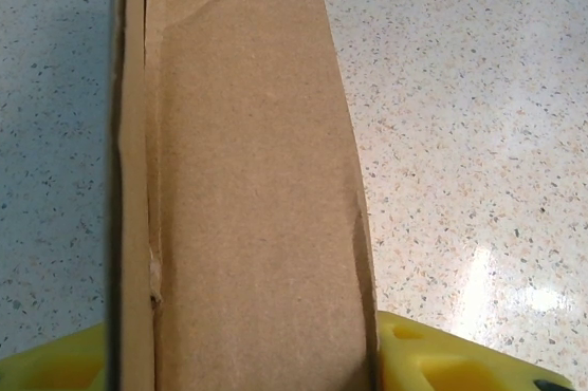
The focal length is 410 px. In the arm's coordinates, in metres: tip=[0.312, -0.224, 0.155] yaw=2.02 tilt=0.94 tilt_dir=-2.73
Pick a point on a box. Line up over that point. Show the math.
Box: pixel (243, 320)
Where the gripper would land: (262, 334)
Offset right in the image ≈ -0.004 m
Offset up in the image ≈ 0.000 m
Image right, in the arm's axes = (cos(yaw), sin(yaw)) = (cos(2.02), sin(2.02)) = (-0.434, 0.901)
Image up, in the arm's axes = (-sin(yaw), cos(yaw)) = (-0.901, -0.434)
Move = offset right × image right + offset up × image up = -0.004 × (-0.434, 0.901) + 0.000 × (-0.901, -0.434) = (0.002, -0.004) m
New position = tip + move = (0.312, -0.224) + (0.002, -0.004) = (0.314, -0.228) m
Distance to move = √(0.002² + (-0.004)²) = 0.004 m
Lined up already (within 0.02 m)? 0.004 < 0.02, so yes
